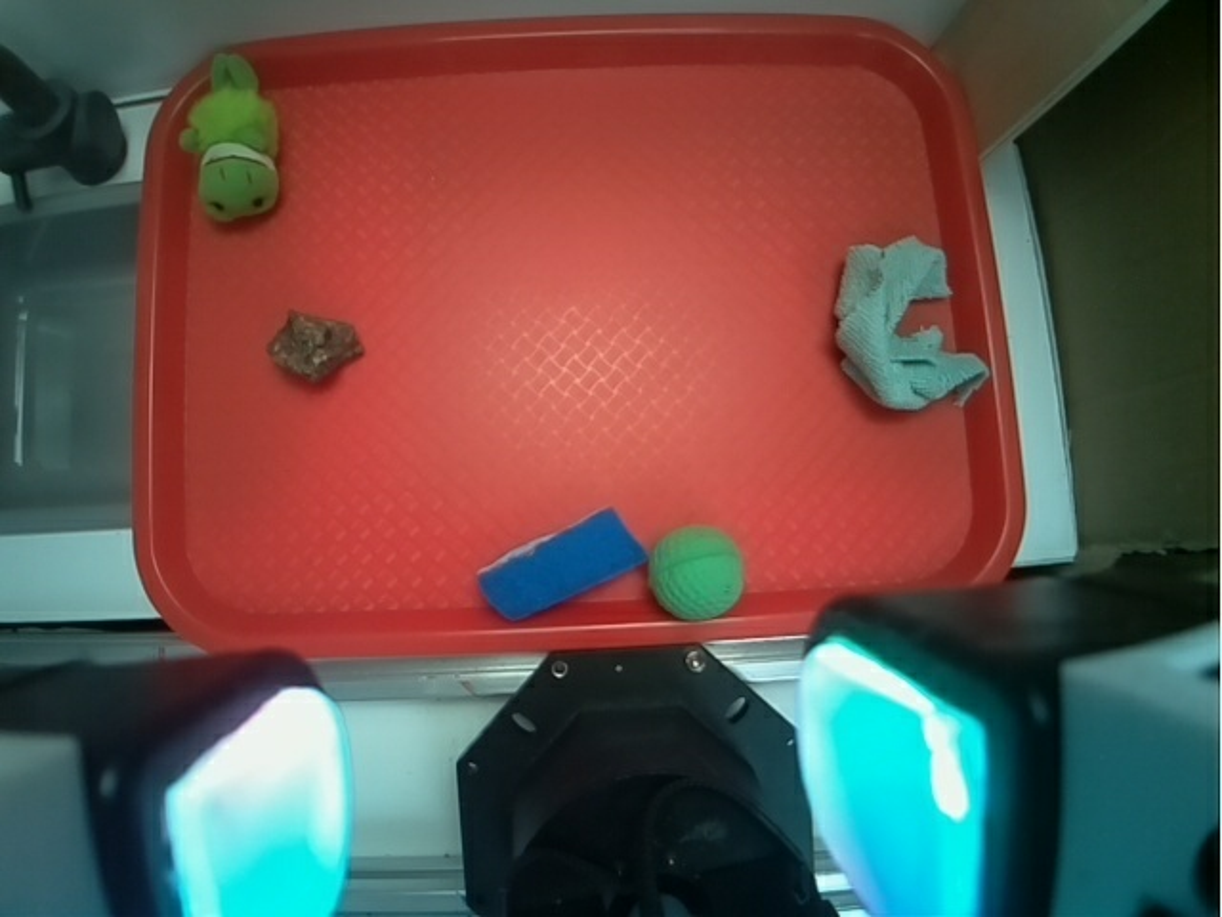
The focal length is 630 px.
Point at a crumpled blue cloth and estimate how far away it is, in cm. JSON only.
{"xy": [877, 346], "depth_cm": 27.7}
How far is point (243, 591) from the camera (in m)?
0.285
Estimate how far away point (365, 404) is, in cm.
29.4
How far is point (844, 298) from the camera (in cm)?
28.9
